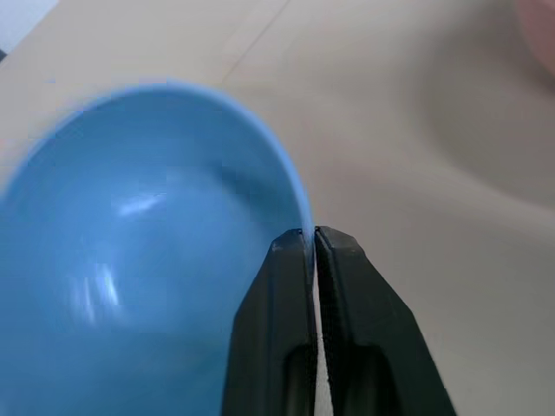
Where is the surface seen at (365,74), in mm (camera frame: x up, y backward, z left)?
(81, -205, -53)

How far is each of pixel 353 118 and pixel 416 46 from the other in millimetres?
58

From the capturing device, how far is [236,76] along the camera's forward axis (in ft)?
0.848

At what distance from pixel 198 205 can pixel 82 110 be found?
0.186 feet

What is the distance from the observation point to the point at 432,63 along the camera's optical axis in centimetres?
18.9

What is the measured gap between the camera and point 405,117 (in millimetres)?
182

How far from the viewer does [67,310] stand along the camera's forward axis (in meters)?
0.145

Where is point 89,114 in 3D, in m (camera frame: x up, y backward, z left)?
(0.037, -0.131, 0.072)

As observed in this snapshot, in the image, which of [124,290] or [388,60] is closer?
[124,290]

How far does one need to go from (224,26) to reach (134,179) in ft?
0.681

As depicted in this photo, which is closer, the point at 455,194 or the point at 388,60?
the point at 455,194

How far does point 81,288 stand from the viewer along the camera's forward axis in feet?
0.490

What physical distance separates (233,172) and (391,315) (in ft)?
0.303

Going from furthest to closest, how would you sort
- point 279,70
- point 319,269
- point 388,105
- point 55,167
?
point 279,70 > point 388,105 > point 55,167 > point 319,269

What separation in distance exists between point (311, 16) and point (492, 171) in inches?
6.89

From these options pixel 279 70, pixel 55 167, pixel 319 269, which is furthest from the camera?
pixel 279 70

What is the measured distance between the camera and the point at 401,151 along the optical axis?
17.4cm

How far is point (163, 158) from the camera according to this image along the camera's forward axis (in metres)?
0.145

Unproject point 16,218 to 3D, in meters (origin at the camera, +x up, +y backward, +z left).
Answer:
(-0.004, -0.133, 0.103)

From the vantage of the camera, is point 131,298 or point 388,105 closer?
point 131,298

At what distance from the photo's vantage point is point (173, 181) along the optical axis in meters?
0.149

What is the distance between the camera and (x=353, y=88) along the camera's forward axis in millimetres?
204

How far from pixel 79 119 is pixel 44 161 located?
22 mm
